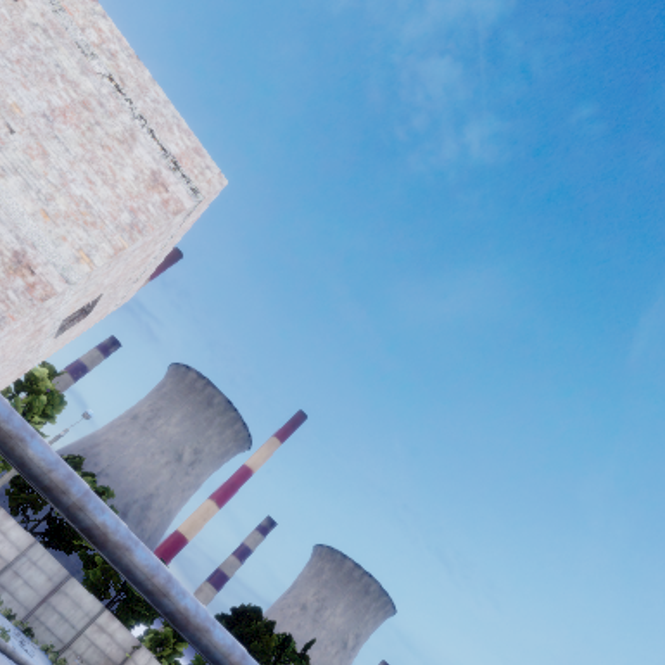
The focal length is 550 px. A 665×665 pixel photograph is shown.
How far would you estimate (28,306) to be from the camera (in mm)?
10702

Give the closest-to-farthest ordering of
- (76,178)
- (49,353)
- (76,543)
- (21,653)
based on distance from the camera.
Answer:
(76,178), (49,353), (21,653), (76,543)

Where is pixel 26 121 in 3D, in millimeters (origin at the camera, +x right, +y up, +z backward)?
(-6136, 4089, -11536)

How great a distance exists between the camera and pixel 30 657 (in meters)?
24.9

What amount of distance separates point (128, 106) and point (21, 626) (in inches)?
1166

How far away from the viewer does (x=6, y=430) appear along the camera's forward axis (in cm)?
811

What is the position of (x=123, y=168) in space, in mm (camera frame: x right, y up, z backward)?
(-4545, 3420, -12400)

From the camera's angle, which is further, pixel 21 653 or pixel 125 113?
pixel 21 653

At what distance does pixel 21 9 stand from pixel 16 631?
1160 inches

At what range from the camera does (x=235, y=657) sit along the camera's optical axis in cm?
909

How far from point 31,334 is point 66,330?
4.10 meters

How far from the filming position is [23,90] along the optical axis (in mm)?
11645

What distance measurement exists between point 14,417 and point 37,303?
10.6 feet

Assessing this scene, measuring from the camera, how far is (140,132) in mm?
12816

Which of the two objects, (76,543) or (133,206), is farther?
(76,543)

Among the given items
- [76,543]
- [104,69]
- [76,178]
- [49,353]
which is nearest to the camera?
[76,178]

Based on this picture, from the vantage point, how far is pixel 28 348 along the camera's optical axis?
1473 cm

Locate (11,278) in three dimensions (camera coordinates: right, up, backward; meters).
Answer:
(-6.19, 0.94, -10.66)

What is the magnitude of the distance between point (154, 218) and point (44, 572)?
91.0 ft

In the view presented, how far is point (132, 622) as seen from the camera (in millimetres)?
34348

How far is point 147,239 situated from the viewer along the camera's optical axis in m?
12.8

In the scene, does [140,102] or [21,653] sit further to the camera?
[21,653]

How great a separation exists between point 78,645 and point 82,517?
29140 millimetres
